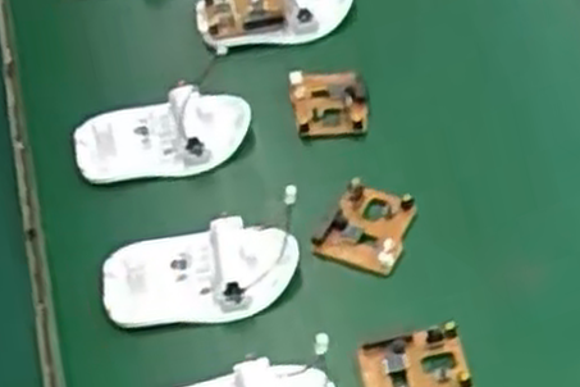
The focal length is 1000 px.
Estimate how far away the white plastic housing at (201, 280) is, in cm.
51.3
